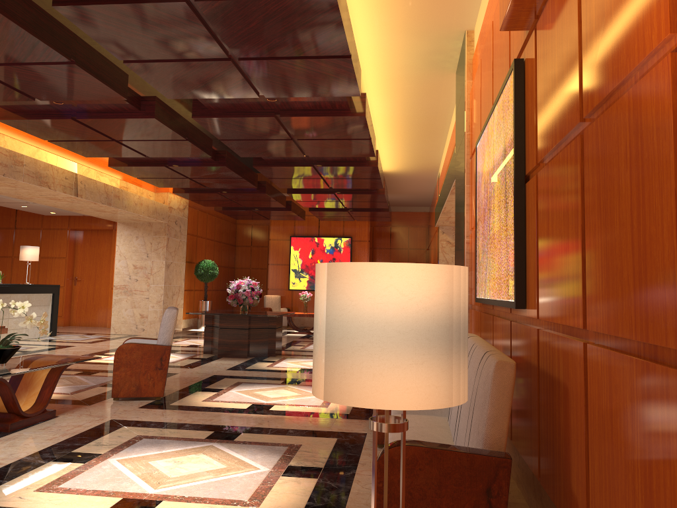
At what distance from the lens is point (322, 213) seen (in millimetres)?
16331

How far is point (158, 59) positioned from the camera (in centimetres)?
549

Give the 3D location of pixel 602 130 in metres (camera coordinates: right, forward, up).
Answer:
(0.91, 2.02, 0.34)

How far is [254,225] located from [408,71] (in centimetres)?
1409

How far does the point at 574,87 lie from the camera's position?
2375mm

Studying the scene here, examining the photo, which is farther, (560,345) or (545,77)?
(545,77)

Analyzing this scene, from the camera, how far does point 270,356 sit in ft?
33.7

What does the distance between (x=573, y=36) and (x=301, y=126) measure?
534 cm

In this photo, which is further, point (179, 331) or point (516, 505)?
point (179, 331)

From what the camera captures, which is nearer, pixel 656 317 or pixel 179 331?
pixel 656 317

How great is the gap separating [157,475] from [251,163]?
428 inches

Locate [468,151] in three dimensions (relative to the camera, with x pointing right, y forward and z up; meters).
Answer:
(1.45, 6.52, 0.88)

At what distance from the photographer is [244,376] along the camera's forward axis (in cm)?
800

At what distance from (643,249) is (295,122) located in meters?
6.02

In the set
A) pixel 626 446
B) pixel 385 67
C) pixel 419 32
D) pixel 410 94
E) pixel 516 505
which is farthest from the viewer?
pixel 410 94

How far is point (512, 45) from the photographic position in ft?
12.7

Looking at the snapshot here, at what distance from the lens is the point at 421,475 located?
238 cm

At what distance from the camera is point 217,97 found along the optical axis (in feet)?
21.2

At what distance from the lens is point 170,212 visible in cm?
1465

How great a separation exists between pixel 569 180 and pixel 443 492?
1371 millimetres

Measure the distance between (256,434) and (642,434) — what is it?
372 cm

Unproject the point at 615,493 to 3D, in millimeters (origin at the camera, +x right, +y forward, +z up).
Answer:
(873, 1844, -826)

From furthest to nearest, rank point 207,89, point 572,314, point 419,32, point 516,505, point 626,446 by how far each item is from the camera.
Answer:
1. point 419,32
2. point 207,89
3. point 516,505
4. point 572,314
5. point 626,446
